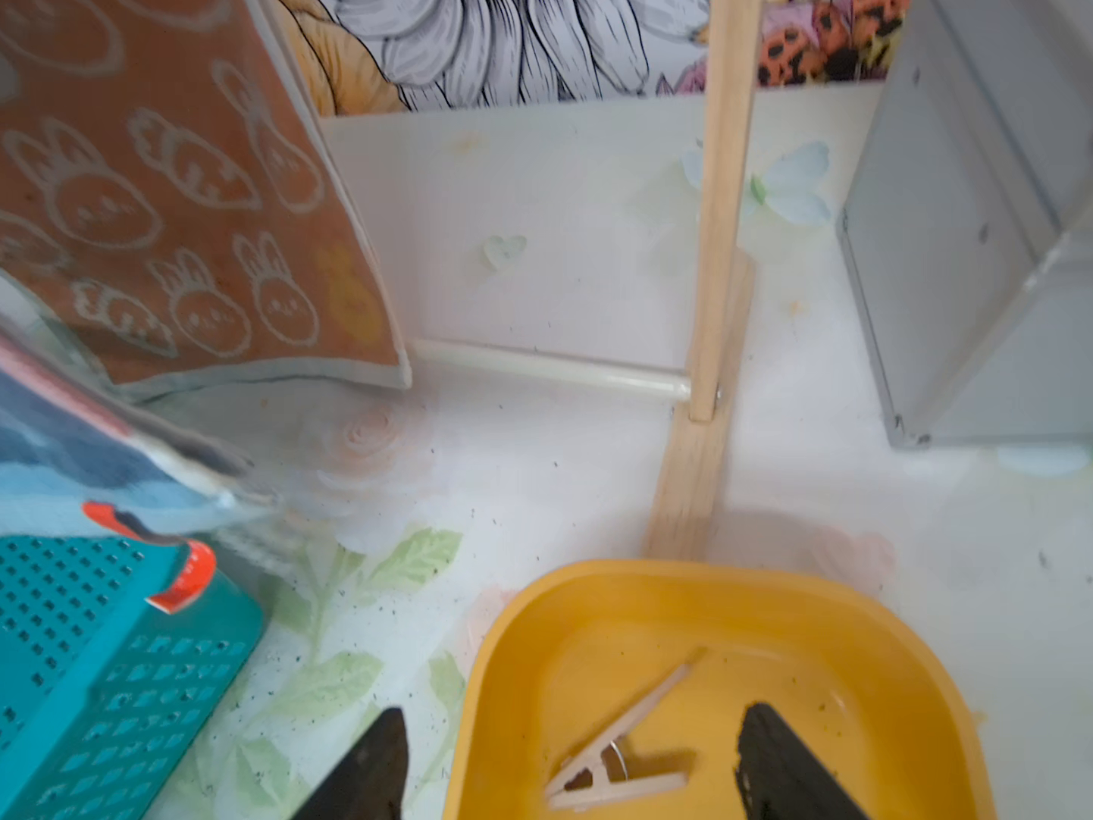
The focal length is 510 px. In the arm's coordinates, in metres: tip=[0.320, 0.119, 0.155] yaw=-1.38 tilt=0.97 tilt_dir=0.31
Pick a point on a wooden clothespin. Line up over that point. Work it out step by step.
Wooden clothespin: at (627, 723)
Where the gripper would land: (633, 731)
Gap right in the picture ≈ -0.003 m
Gap up in the picture ≈ 0.003 m
Picture right, in the arm's axes = (cos(yaw), sin(yaw)) = (cos(-1.38), sin(-1.38)) = (0.190, -0.982)
Picture up, in the arm's axes = (-sin(yaw), cos(yaw)) = (0.982, 0.190)
Move = gap right · picture right + gap up · picture up = -0.003 · (0.190, -0.982) + 0.003 · (0.982, 0.190) = (0.002, 0.004) m
Target = tip + move = (0.320, 0.119) + (0.002, 0.004) = (0.322, 0.123) m
Distance to move = √(0.002² + 0.004²) = 0.004 m
Lined up already (within 0.02 m)? 0.004 < 0.02, so yes
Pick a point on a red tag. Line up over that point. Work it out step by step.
Red tag: at (183, 579)
Where the gripper would land: (633, 731)
Gap right in the picture ≈ -0.153 m
Gap up in the picture ≈ 0.043 m
Picture right, in the arm's axes = (cos(yaw), sin(yaw)) = (cos(-1.38), sin(-1.38)) = (0.190, -0.982)
Picture up, in the arm's axes = (-sin(yaw), cos(yaw)) = (0.982, 0.190)
Move = gap right · picture right + gap up · picture up = -0.153 · (0.190, -0.982) + 0.043 · (0.982, 0.190) = (0.013, 0.158) m
Target = tip + move = (0.320, 0.119) + (0.013, 0.158) = (0.333, 0.277) m
Distance to move = √(0.013² + 0.158²) = 0.159 m
Lined up already (within 0.02 m)? 0.159 ≥ 0.02, so no
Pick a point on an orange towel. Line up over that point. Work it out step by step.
Orange towel: at (95, 173)
Where the gripper would land: (633, 731)
Gap right in the picture ≈ -0.255 m
Gap up in the picture ≈ 0.231 m
Picture right, in the arm's axes = (cos(yaw), sin(yaw)) = (cos(-1.38), sin(-1.38)) = (0.190, -0.982)
Picture up, in the arm's axes = (-sin(yaw), cos(yaw)) = (0.982, 0.190)
Move = gap right · picture right + gap up · picture up = -0.255 · (0.190, -0.982) + 0.231 · (0.982, 0.190) = (0.178, 0.294) m
Target = tip + move = (0.320, 0.119) + (0.178, 0.294) = (0.498, 0.413) m
Distance to move = √(0.178² + 0.294²) = 0.344 m
Lined up already (within 0.02 m)? 0.344 ≥ 0.02, so no
